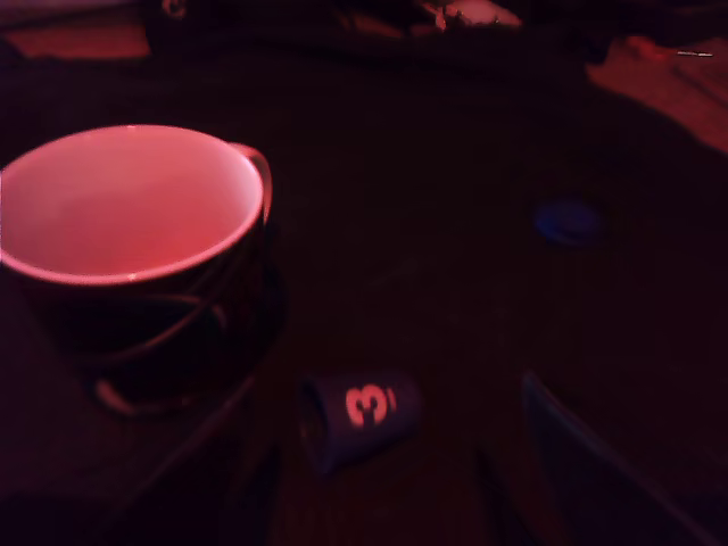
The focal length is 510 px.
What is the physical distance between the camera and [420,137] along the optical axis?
35.0cm

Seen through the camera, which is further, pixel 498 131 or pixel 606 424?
pixel 498 131

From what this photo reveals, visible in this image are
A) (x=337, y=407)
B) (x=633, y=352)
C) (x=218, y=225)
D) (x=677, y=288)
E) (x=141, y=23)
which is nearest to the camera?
(x=337, y=407)

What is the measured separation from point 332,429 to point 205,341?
0.050 metres

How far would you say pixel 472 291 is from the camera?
0.815 ft

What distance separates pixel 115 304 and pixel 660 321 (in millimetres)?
231

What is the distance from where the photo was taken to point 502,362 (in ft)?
0.718

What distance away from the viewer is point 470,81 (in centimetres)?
41.2

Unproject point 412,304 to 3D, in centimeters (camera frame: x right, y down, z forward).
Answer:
(2.1, 1.2, 23.9)

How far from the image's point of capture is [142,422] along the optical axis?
0.187 meters

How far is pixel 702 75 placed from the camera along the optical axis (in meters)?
0.494

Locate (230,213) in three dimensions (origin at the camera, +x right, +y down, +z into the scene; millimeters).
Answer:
(-51, -24, 192)

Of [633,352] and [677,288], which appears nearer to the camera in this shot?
[633,352]

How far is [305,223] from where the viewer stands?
0.276 metres

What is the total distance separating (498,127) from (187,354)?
283mm

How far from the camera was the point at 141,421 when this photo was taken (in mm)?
187

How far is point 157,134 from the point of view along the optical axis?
0.189 metres

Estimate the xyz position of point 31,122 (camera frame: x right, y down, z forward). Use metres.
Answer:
(-0.209, -0.097, 0.320)

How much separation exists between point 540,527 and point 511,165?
0.746 feet

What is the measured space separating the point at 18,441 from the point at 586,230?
28.1 centimetres

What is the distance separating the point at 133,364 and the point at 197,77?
0.281 meters

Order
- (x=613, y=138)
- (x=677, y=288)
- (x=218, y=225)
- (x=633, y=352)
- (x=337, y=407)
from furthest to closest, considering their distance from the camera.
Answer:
(x=613, y=138), (x=677, y=288), (x=633, y=352), (x=218, y=225), (x=337, y=407)

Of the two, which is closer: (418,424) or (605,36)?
(418,424)
